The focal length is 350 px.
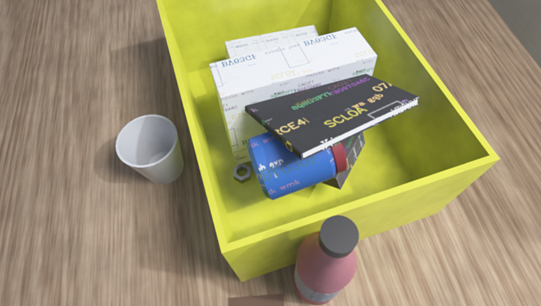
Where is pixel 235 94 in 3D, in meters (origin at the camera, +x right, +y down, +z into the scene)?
(-0.042, -0.070, 0.420)

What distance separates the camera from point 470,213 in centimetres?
50.7

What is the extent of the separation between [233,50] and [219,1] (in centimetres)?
7.7

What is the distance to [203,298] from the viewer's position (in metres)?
0.464

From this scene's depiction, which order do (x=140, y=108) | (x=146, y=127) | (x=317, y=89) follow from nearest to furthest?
1. (x=317, y=89)
2. (x=146, y=127)
3. (x=140, y=108)

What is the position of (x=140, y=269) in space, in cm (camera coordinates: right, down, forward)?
(-18.3, 16.4, 48.5)

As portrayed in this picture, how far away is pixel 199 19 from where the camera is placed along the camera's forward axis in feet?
1.856

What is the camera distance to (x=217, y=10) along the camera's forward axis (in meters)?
0.562

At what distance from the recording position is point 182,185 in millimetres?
546

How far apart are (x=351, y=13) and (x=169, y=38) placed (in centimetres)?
29.7

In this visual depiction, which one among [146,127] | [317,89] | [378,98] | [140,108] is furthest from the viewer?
[140,108]

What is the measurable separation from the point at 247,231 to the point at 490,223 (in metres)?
0.351

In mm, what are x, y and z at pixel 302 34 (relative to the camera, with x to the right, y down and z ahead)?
(54, -204, 593)

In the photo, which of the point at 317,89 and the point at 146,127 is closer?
the point at 317,89

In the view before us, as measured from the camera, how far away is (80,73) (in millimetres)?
669

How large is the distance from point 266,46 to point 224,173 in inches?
8.69

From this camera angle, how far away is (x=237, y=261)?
370mm

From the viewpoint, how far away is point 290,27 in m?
0.642

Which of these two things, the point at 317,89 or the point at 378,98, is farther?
the point at 317,89

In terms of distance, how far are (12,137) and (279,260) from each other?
1.695 feet

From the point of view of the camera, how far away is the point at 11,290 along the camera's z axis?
477mm

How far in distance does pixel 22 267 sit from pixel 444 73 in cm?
75.5
